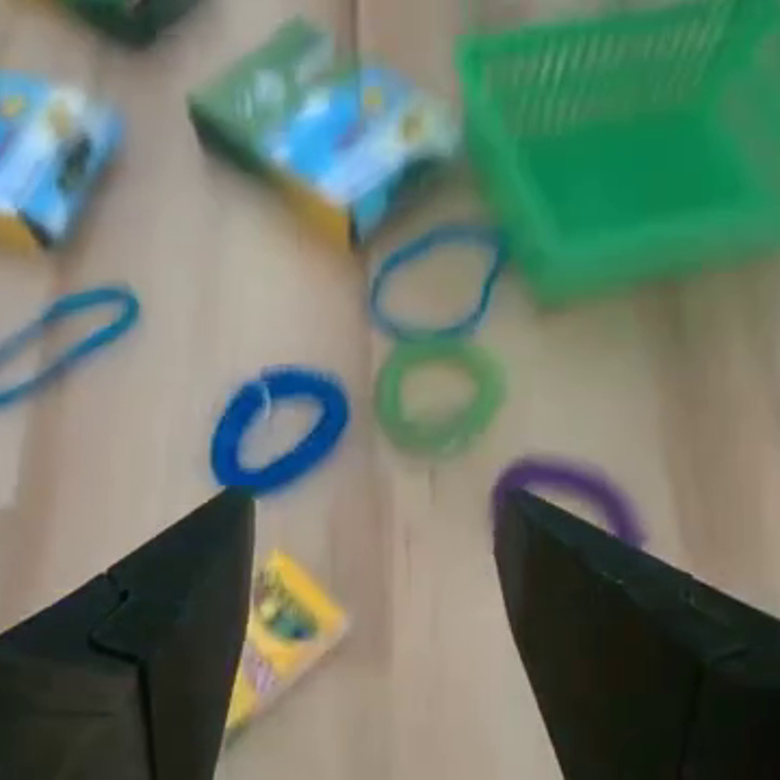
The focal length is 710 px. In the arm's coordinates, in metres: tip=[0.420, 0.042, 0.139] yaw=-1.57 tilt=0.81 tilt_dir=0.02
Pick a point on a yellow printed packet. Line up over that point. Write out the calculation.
Yellow printed packet: pixel (297, 625)
Where the gripper would land: (363, 636)
Offset right in the image ≈ -0.022 m
Offset up in the image ≈ 0.001 m
Image right, in the arm's axes = (cos(yaw), sin(yaw)) = (cos(-1.57), sin(-1.57)) = (0.001, -1.000)
Image up, in the arm's axes = (-sin(yaw), cos(yaw)) = (1.000, 0.001)
Move = offset right × image right + offset up × image up = -0.022 × (0.001, -1.000) + 0.001 × (1.000, 0.001) = (0.001, 0.022) m
New position = tip + move = (0.420, 0.042) + (0.001, 0.022) = (0.421, 0.064) m
Distance to move = √(0.001² + 0.022²) = 0.022 m
Lined up before moving (within 0.02 m)? 0.022 ≥ 0.02, so no
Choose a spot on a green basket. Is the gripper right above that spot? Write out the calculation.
Green basket: pixel (679, 131)
Where the gripper would land: (363, 636)
Offset right in the image ≈ 0.160 m
Offset up in the image ≈ 0.235 m
Image right, in the arm's axes = (cos(yaw), sin(yaw)) = (cos(-1.57), sin(-1.57)) = (0.001, -1.000)
Image up, in the arm's axes = (-sin(yaw), cos(yaw)) = (1.000, 0.001)
Move = offset right × image right + offset up × image up = 0.160 × (0.001, -1.000) + 0.235 × (1.000, 0.001) = (0.235, -0.160) m
New position = tip + move = (0.420, 0.042) + (0.235, -0.160) = (0.655, -0.118) m
Distance to move = √(0.235² + (-0.160)²) = 0.284 m
Lined up (within 0.02 m)? 0.284 ≥ 0.02, so no
